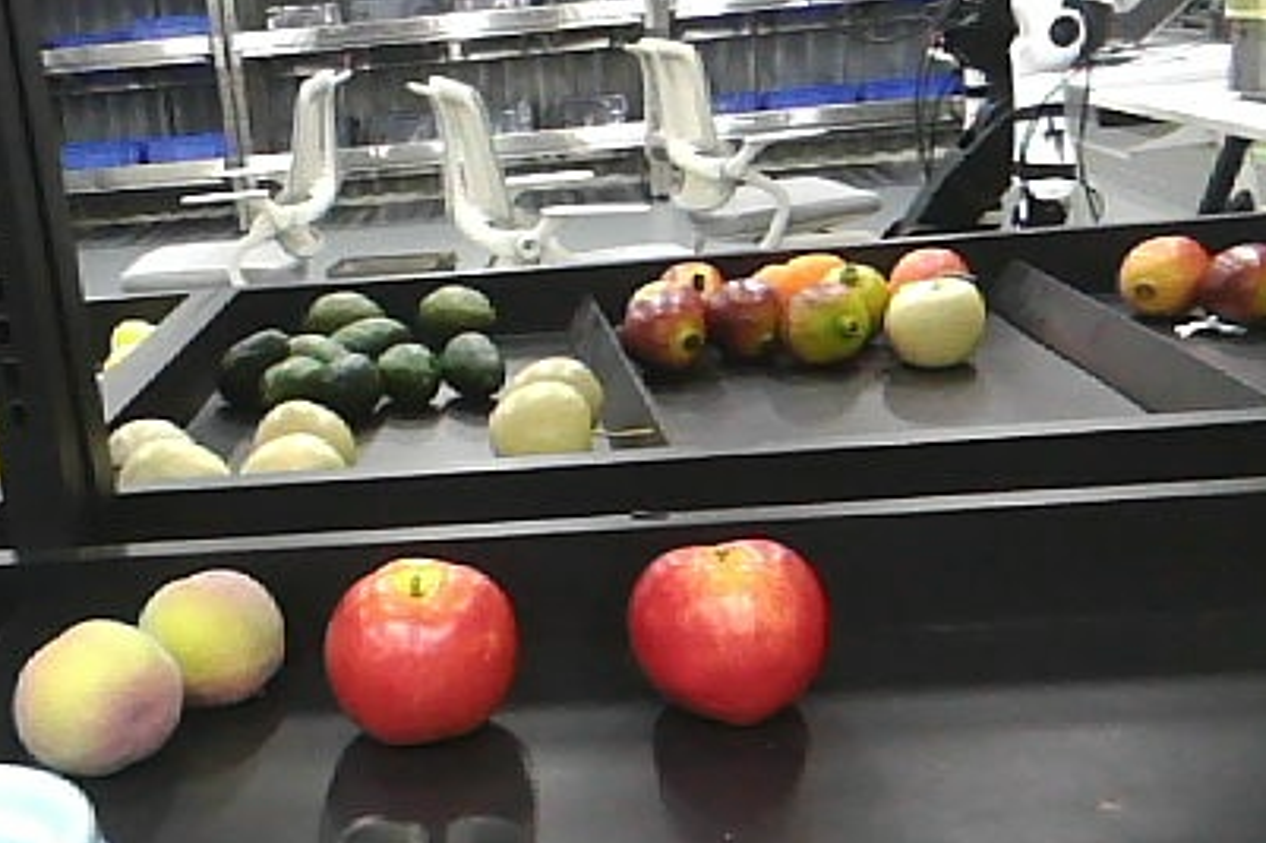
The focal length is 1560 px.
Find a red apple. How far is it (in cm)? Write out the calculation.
Pixel: (421, 636)
Endpoints: (326, 651), (516, 651)
Size in pixels = 516 - 326 = 190 px
Actual size ≈ 9.5 cm
Distance = focal length × actual size / size in pixels = 1560 × 9.5 / 190 = 78.0 cm
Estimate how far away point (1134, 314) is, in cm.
152.6
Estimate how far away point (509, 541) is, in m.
0.881
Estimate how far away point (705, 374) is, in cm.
144.6
